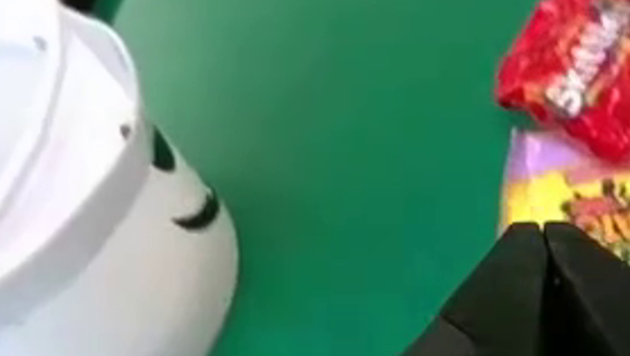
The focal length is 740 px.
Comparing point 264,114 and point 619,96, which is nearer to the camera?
point 619,96

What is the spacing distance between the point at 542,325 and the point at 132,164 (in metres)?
0.169

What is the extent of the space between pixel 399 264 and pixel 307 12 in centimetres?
14.0

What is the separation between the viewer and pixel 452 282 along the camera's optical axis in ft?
0.813

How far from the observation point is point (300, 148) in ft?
1.007

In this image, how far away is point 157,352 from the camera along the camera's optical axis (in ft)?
0.852

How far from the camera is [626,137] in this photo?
228 mm

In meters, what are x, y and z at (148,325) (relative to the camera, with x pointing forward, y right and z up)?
(0.251, -0.050, -0.046)

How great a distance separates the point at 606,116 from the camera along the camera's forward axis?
23.5 centimetres

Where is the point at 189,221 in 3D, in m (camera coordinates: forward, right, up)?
(0.264, -0.041, -0.014)

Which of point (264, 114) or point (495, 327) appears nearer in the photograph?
point (495, 327)

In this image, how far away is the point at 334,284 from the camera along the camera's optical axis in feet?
0.885

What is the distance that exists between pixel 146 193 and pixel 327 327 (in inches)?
2.98

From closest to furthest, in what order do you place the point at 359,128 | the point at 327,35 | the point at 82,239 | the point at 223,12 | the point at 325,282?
the point at 82,239 < the point at 325,282 < the point at 359,128 < the point at 327,35 < the point at 223,12

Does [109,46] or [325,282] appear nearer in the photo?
[109,46]

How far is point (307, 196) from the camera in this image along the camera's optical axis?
29.4cm

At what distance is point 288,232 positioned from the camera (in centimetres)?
28.9

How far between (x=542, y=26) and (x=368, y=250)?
0.109 metres

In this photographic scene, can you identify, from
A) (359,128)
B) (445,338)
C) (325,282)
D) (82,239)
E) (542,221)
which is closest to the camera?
(445,338)

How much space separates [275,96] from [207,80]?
0.041 m

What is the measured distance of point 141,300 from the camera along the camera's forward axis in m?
0.244

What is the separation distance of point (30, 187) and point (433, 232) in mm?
128

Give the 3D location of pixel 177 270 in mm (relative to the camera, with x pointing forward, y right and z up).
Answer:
(256, -43, -30)
